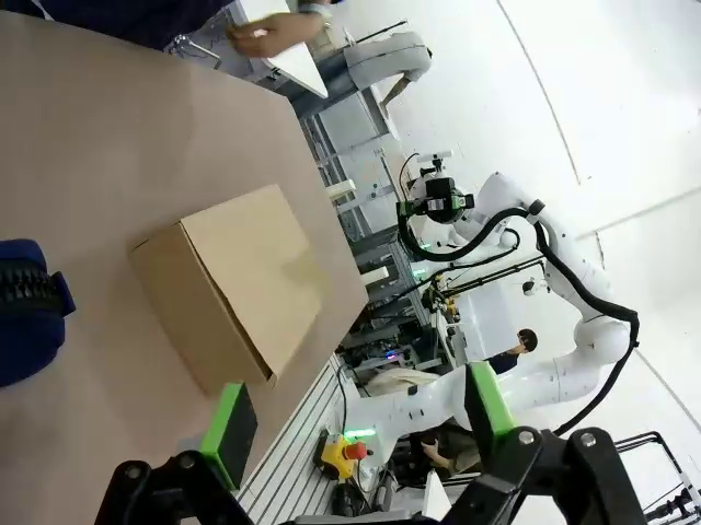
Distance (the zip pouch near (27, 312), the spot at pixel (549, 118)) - 425.0 centimeters
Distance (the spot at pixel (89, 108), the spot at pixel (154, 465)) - 38.2 centimeters
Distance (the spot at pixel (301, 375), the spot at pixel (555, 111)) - 396.2 centimeters
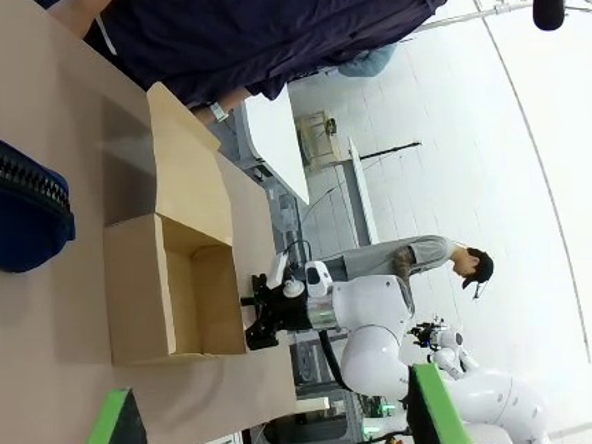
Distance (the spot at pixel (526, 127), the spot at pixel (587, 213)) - 97.4 centimeters
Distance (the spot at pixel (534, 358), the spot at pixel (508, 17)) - 334.7 centimeters
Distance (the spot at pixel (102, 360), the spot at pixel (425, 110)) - 452.6 centimeters
